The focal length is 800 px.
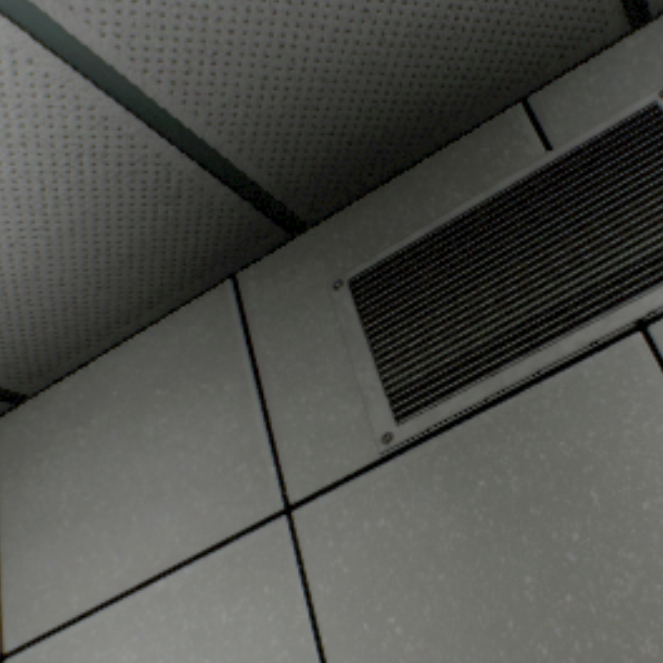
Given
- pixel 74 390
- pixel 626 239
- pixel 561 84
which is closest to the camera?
pixel 626 239

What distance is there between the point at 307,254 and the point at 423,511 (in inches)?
30.8

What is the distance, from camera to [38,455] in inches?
96.8

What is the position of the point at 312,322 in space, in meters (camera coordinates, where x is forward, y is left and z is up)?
(2.09, 0.03, 0.02)

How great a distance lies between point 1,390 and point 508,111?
1.63 metres

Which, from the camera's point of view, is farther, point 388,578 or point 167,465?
point 167,465

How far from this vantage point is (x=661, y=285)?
1597 mm

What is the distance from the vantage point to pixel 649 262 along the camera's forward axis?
163cm

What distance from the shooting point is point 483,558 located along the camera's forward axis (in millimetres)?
1626

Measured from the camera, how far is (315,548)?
185cm

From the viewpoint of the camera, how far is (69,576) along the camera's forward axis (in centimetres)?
223

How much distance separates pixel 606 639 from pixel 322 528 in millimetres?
684

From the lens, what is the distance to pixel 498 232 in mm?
1861

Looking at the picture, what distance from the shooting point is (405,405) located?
6.03 ft

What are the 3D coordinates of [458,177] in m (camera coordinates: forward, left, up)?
(2.00, -0.33, 0.39)

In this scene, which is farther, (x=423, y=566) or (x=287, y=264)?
(x=287, y=264)

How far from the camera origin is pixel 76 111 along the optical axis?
67.5 inches

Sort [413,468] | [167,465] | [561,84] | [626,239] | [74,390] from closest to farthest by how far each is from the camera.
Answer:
1. [626,239]
2. [413,468]
3. [561,84]
4. [167,465]
5. [74,390]

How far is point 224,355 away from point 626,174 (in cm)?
113

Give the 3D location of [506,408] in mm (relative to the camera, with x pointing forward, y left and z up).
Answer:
(1711, -389, -167)

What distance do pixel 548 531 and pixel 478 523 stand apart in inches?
6.1

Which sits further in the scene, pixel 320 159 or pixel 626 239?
pixel 320 159

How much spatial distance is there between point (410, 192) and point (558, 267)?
19.3 inches
